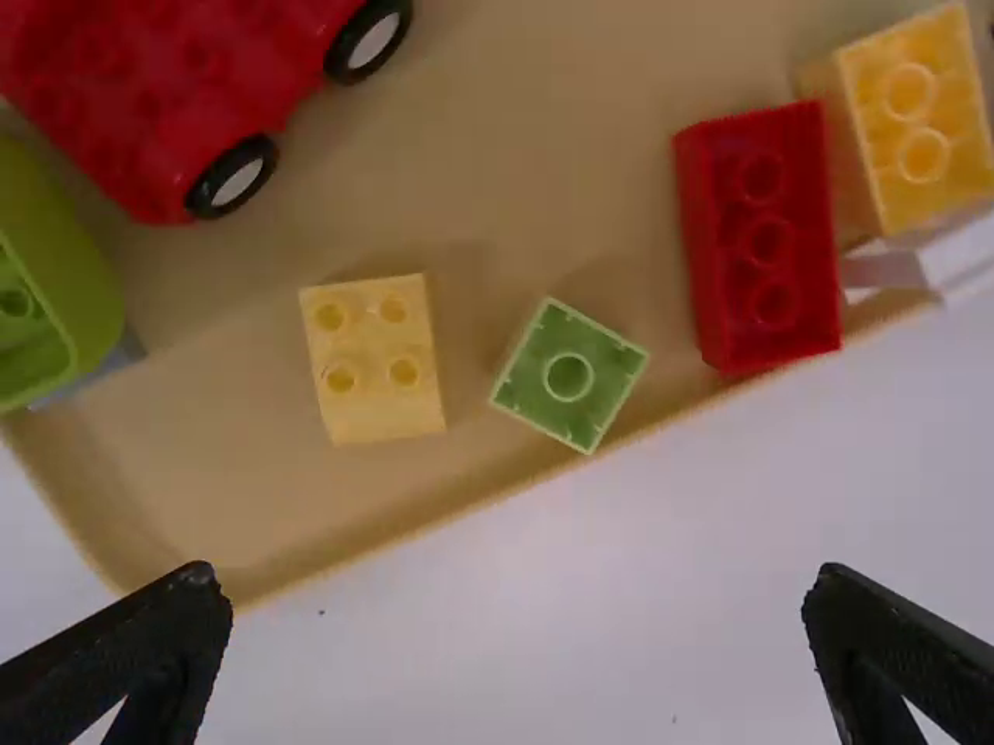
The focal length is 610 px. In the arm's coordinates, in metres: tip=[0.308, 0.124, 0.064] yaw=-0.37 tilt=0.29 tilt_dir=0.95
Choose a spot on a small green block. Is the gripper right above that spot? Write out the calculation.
Small green block: pixel (567, 376)
Spot straight below the gripper: (490, 435)
Gap right in the picture ≈ 0.020 m
Gap up in the picture ≈ 0.022 m
Picture right, in the arm's axes = (cos(yaw), sin(yaw)) = (cos(-0.37), sin(-0.37)) = (0.932, -0.362)
Picture up, in the arm's axes = (-sin(yaw), cos(yaw)) = (0.362, 0.932)
Move = gap right × picture right + gap up × picture up = 0.020 × (0.932, -0.362) + 0.022 × (0.362, 0.932) = (0.027, 0.013) m
Target = tip + move = (0.308, 0.124) + (0.027, 0.013) = (0.335, 0.137) m
Distance to move = √(0.027² + 0.013²) = 0.030 m
Lined up (within 0.02 m)? 0.030 ≥ 0.02, so no
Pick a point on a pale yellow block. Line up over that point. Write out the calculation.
Pale yellow block: pixel (373, 359)
Spot straight below the gripper: (490, 435)
Gap right in the picture ≈ -0.032 m
Gap up in the picture ≈ 0.027 m
Picture right, in the arm's axes = (cos(yaw), sin(yaw)) = (cos(-0.37), sin(-0.37)) = (0.932, -0.362)
Picture up, in the arm's axes = (-sin(yaw), cos(yaw)) = (0.362, 0.932)
Move = gap right × picture right + gap up × picture up = -0.032 × (0.932, -0.362) + 0.027 × (0.362, 0.932) = (-0.020, 0.037) m
Target = tip + move = (0.308, 0.124) + (-0.020, 0.037) = (0.288, 0.161) m
Distance to move = √((-0.020)² + 0.037²) = 0.042 m
Lined up already (within 0.02 m)? 0.042 ≥ 0.02, so no
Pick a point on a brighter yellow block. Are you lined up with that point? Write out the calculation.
Brighter yellow block: pixel (917, 117)
Spot straight below the gripper: (490, 435)
Gap right in the picture ≈ 0.108 m
Gap up in the picture ≈ 0.088 m
Picture right, in the arm's axes = (cos(yaw), sin(yaw)) = (cos(-0.37), sin(-0.37)) = (0.932, -0.362)
Picture up, in the arm's axes = (-sin(yaw), cos(yaw)) = (0.362, 0.932)
Move = gap right × picture right + gap up × picture up = 0.108 × (0.932, -0.362) + 0.088 × (0.362, 0.932) = (0.133, 0.043) m
Target = tip + move = (0.308, 0.124) + (0.133, 0.043) = (0.441, 0.167) m
Distance to move = √(0.133² + 0.043²) = 0.140 m
Lined up (within 0.02 m)? 0.140 ≥ 0.02, so no
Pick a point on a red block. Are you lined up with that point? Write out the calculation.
Red block: pixel (763, 239)
Spot straight below the gripper: (490, 435)
Gap right in the picture ≈ 0.072 m
Gap up in the picture ≈ 0.058 m
Picture right, in the arm's axes = (cos(yaw), sin(yaw)) = (cos(-0.37), sin(-0.37)) = (0.932, -0.362)
Picture up, in the arm's axes = (-sin(yaw), cos(yaw)) = (0.362, 0.932)
Move = gap right × picture right + gap up × picture up = 0.072 × (0.932, -0.362) + 0.058 × (0.362, 0.932) = (0.088, 0.028) m
Target = tip + move = (0.308, 0.124) + (0.088, 0.028) = (0.396, 0.152) m
Distance to move = √(0.088² + 0.028²) = 0.092 m
Lined up (within 0.02 m)? 0.092 ≥ 0.02, so no
